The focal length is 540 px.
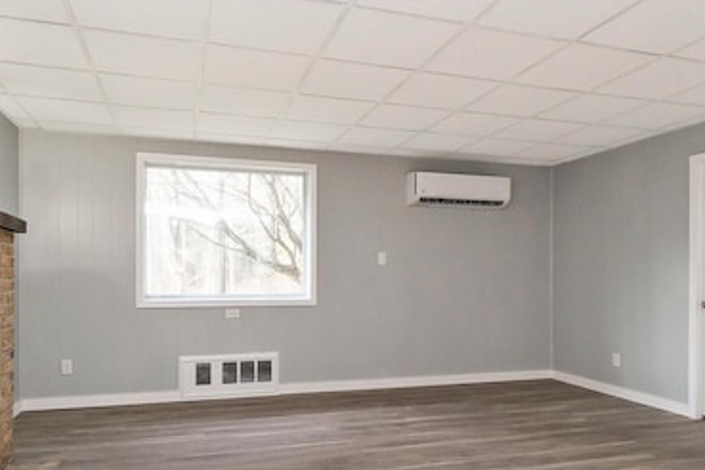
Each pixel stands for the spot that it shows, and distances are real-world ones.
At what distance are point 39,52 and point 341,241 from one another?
3.01 metres

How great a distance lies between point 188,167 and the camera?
5148mm

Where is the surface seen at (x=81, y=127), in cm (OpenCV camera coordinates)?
(-229, -88, 466)

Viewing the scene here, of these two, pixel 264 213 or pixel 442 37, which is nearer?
pixel 442 37

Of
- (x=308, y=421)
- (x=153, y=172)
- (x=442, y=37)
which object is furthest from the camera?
(x=153, y=172)

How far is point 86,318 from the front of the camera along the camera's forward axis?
4679mm

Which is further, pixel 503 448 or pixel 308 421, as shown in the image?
pixel 308 421

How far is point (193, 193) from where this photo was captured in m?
5.21

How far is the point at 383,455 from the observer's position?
329 centimetres

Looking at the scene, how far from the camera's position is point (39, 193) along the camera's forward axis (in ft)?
15.4

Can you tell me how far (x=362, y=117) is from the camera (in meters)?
4.39

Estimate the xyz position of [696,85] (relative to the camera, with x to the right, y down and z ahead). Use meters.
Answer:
(2.26, -0.96, 3.68)

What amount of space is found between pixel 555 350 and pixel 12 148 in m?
5.68

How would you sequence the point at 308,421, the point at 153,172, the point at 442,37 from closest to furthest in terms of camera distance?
the point at 442,37 < the point at 308,421 < the point at 153,172

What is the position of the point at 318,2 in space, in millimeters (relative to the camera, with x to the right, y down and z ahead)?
(-162, -1061, 2659)

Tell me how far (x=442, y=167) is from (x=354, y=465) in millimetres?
3598

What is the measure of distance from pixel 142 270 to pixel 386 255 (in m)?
2.39

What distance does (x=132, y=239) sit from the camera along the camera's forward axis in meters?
4.86

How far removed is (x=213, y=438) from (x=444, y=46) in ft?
9.64

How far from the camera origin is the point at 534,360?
5960 mm

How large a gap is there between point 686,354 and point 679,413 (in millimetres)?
510

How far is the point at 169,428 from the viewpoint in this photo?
3.88 metres

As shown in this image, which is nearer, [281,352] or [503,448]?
[503,448]
